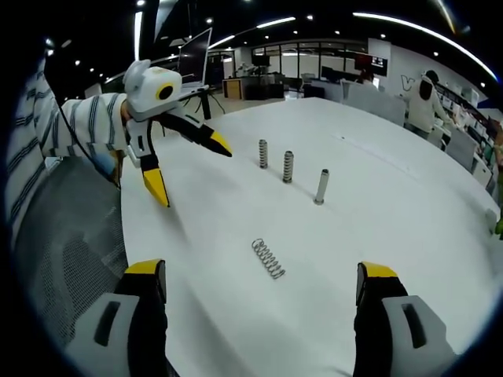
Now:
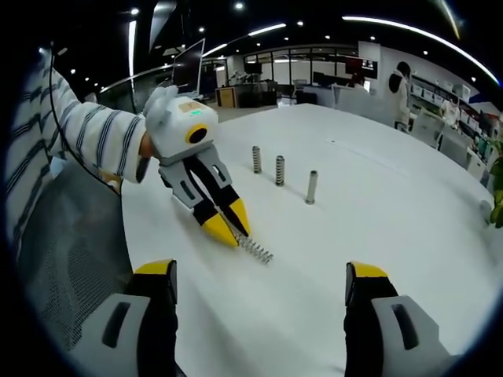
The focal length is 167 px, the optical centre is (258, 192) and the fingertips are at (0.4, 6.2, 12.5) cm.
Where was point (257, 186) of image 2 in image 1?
[263, 182]
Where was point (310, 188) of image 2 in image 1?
[320, 188]
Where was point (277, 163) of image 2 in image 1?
[285, 159]
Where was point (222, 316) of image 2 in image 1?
[215, 316]
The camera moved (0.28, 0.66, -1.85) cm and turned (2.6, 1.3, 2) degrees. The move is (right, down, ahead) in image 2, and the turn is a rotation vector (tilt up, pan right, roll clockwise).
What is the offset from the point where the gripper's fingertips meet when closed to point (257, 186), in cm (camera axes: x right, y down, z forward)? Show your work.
Same point in image 1: (263, 182)
Lens distortion: small
Corrected for the turn = (263, 182) rotated by (-2.6, -1.3, -2) degrees = (259, 189)
Shift in y = 189 - 186 = 3 px, too small to triangulate
Estimated depth: about 31.5 cm
Right of the camera = (x - centre x) * depth / focal length = (257 - 258) * 31.5 / 167 = -0.2 cm
Down from the camera = (y - centre y) * depth / focal length = (186 - 192) * 31.5 / 167 = -1.1 cm
From the fingertips = (right, down, depth) - fingertips = (-0.2, -1.1, 31.5) - (0.4, 6.2, 12.5) = (-0.6, -7.3, 19.0) cm
Is that point where the fingertips would close? no
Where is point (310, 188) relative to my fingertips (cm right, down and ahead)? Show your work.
Same point in image 1: (320, 188)
Lens distortion: small
Corrected for the turn = (320, 188) rotated by (-2.6, -1.3, -2) degrees = (316, 194)
Shift in x = 316 - 310 = 6 px, too small to triangulate
Estimated depth: about 25.5 cm
Right of the camera: about 8.2 cm
Down from the camera: about -0.5 cm
From the fingertips = (right, down, depth) - fingertips = (8.2, -0.5, 25.5) - (0.4, 6.2, 12.5) = (7.8, -6.7, 13.0) cm
Is that point where the fingertips would close? no
